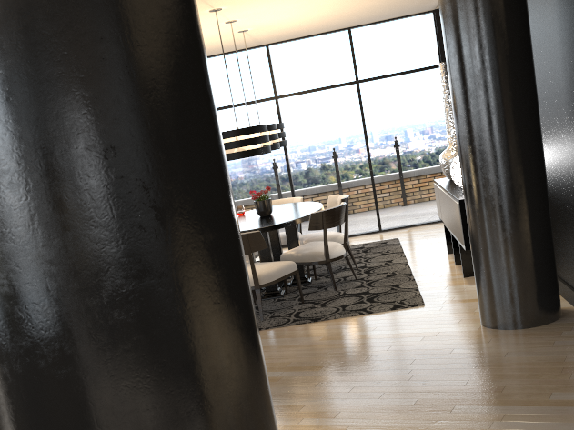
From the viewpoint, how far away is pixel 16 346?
6.53 ft

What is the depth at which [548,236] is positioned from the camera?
545 centimetres

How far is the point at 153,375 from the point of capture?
2.06 m

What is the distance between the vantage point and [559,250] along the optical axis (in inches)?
239

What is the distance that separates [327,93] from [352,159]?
940 mm

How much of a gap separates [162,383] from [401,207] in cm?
923

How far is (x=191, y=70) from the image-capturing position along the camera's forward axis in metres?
2.18

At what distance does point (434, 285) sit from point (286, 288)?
4.95 feet

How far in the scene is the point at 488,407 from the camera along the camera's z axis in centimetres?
415

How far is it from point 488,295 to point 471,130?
112cm

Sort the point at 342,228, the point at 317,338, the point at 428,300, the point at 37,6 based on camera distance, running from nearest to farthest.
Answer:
the point at 37,6 < the point at 317,338 < the point at 428,300 < the point at 342,228

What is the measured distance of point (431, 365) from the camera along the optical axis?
499cm

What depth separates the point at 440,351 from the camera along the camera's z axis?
5262 mm

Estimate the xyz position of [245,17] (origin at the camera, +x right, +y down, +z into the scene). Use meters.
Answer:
(-0.42, -1.94, 8.20)

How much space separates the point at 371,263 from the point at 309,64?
339 cm

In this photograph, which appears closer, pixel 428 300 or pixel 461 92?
pixel 461 92

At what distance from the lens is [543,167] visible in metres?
5.44

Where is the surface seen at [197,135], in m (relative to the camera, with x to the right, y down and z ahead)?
(-0.24, -0.21, 2.17)

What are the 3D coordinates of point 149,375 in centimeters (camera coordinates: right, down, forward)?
(-36, 42, 206)

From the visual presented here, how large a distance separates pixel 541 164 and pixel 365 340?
1722 mm

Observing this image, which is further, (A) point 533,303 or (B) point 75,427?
(A) point 533,303

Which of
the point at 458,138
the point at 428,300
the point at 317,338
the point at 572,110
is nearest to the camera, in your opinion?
the point at 572,110

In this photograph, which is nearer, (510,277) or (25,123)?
(25,123)
